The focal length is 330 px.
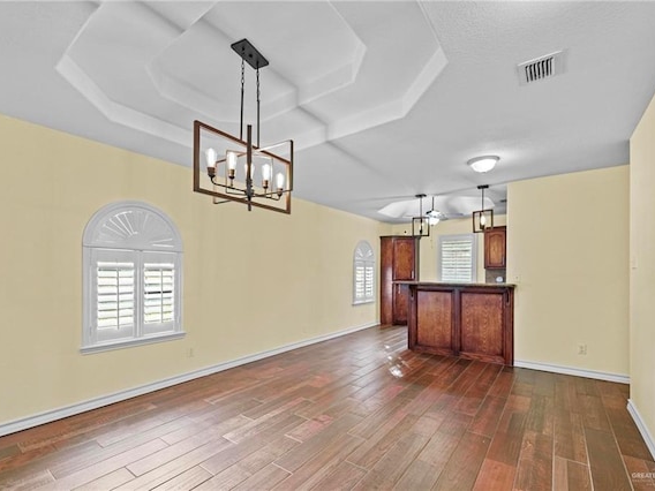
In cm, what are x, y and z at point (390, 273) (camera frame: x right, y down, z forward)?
(157, 70, 832)

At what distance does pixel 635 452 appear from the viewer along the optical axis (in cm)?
249

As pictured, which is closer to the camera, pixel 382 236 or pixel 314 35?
pixel 314 35

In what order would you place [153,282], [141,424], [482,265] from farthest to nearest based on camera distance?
[482,265]
[153,282]
[141,424]

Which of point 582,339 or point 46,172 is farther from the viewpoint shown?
point 582,339

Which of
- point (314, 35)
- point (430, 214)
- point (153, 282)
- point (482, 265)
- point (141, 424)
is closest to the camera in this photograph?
point (314, 35)

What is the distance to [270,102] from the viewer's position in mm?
3041

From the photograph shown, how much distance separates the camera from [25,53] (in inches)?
81.9

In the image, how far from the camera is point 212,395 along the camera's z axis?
365 centimetres

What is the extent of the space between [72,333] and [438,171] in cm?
450

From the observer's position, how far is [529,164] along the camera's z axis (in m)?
4.09

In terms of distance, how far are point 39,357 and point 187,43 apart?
297cm

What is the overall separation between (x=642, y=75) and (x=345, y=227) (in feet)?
17.5

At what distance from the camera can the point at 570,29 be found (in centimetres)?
181

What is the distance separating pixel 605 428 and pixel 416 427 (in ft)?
5.33

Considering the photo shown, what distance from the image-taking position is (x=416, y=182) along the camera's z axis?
5.04 metres

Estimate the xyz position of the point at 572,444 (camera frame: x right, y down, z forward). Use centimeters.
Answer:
(193, 157, 263)

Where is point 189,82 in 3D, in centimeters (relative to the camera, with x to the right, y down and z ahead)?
(-114, -135, 278)

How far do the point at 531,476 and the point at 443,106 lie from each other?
272 cm

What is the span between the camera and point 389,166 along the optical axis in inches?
167

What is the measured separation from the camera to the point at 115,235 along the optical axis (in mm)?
3525

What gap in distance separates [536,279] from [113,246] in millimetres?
5298
